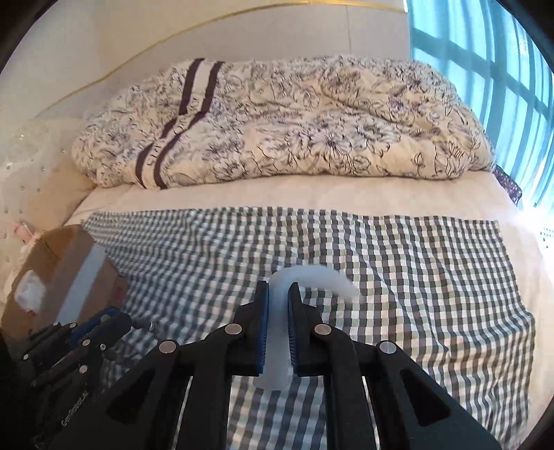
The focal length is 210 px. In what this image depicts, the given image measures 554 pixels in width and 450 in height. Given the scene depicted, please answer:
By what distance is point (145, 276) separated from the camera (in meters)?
0.32

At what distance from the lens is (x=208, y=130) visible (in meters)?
0.57

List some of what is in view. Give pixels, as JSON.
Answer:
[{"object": "box", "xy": [58, 273]}, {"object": "translucent white plastic hook", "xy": [312, 277]}]

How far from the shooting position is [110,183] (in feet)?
2.03

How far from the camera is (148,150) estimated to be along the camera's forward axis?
556 mm

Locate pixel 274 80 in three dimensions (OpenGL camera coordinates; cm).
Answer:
(-0.9, 53.2, -61.1)

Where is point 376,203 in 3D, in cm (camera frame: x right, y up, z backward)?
(18.3, 5.4, -36.1)

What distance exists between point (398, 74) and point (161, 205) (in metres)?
0.78

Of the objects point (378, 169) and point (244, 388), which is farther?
point (378, 169)

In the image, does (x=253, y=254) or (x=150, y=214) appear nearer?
(x=253, y=254)

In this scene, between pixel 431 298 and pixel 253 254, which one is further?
pixel 253 254

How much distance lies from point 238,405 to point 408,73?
85.5 cm

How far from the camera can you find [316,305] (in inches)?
10.00

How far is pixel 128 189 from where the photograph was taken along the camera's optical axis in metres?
0.60

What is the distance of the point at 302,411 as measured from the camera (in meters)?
0.17

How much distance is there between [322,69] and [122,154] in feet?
2.41

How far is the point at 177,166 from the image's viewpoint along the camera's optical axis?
1.618 feet

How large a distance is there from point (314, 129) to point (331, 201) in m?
0.18
